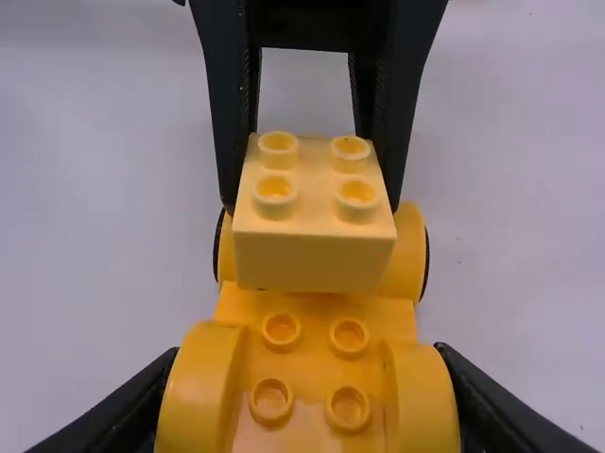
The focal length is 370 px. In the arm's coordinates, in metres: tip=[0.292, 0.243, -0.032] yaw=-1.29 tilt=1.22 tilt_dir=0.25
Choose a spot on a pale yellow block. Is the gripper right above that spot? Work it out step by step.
Pale yellow block: at (315, 256)
Where the gripper would land: (306, 366)
Offset right in the picture: about 0.000 m
Offset up in the picture: about 0.010 m
Picture right, in the arm's axes = (cos(yaw), sin(yaw)) = (cos(-1.29), sin(-1.29)) = (0.277, -0.961)
Picture up, in the arm's axes = (-sin(yaw), cos(yaw)) = (0.961, 0.277)
Move = offset right * picture right + offset up * picture up = 0.000 * (0.277, -0.961) + 0.010 * (0.961, 0.277) = (0.010, 0.003) m
Goal = tip + move = (0.292, 0.243) + (0.010, 0.003) = (0.302, 0.246) m
Distance to move = sqrt(0.010^2 + 0.003^2) = 0.010 m
Lined up (within 0.02 m)? 0.010 < 0.02, so yes
